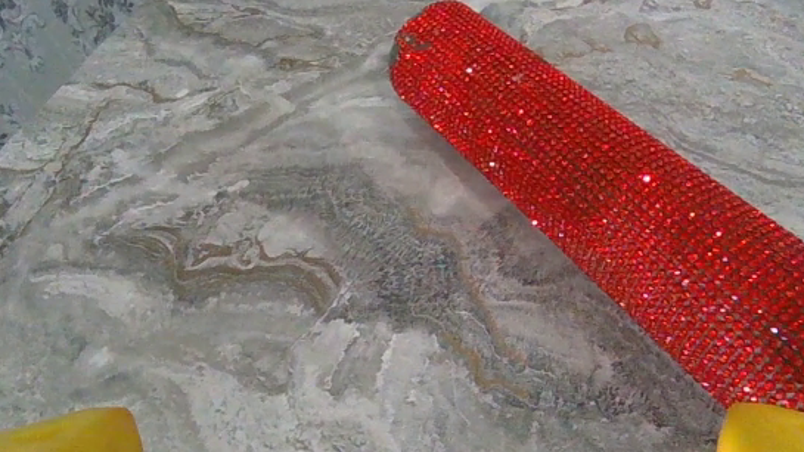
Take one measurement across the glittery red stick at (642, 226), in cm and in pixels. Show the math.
Actual span ≈ 3.7 cm
Opposite edges: (601, 286), (687, 163)
Apparent span = sqrt((687 - 601)^2 + (286 - 163)^2) = 150 px
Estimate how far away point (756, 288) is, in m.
0.119
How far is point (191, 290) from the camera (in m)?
0.177
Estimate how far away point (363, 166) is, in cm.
20.1
